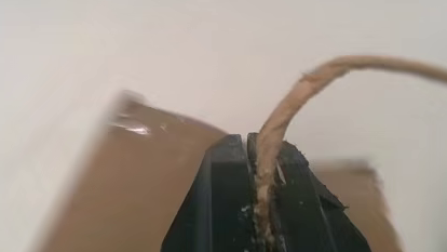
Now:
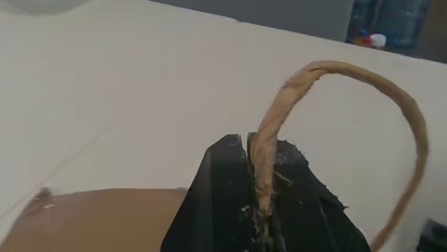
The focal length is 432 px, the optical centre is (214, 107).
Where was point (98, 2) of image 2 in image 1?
out of view
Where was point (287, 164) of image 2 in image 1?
on the gripper
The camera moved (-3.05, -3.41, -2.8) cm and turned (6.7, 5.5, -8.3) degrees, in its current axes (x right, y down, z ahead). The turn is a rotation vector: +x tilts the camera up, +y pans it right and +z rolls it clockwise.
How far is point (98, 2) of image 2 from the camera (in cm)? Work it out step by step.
Match in image 1: out of view, so can't triangulate
Depth: about 75.2 cm
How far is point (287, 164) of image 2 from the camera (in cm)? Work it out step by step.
Match in image 1: it moves with the camera, so can't triangulate
Depth: about 7.5 cm
